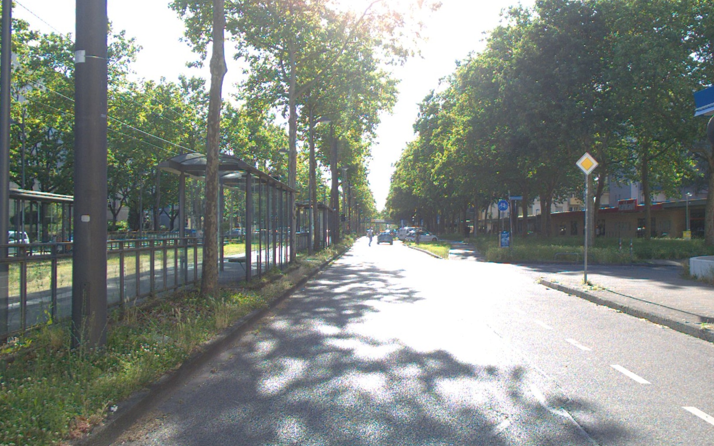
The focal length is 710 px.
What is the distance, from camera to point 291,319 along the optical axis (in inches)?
480

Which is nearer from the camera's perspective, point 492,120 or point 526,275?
point 526,275

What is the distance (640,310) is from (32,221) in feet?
90.5

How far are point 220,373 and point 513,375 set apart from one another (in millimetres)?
3154

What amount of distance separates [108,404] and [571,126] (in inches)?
1454

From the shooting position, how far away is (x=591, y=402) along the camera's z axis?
6.37m

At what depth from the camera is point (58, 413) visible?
4845mm

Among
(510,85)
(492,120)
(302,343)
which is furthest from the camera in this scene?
(492,120)

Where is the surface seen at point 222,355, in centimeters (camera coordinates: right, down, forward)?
(-163, 153, 866)

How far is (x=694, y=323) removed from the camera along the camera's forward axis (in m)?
10.8

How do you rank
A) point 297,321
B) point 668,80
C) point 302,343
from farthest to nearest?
point 668,80 > point 297,321 > point 302,343

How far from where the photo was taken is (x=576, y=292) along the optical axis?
665 inches

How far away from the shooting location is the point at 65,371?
6376 mm

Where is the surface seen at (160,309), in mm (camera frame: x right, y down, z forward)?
(-2942, 1235, 10742)

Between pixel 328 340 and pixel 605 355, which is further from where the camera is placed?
pixel 328 340

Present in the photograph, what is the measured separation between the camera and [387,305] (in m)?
14.5

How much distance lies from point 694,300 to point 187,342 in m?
10.5

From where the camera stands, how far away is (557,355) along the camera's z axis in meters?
8.75

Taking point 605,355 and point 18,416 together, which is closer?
point 18,416

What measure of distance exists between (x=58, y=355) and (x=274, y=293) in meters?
8.13

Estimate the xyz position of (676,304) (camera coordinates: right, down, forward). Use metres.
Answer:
(6.06, 1.47, 13.22)

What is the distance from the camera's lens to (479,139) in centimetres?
5108

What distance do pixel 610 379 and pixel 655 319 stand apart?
17.5 feet
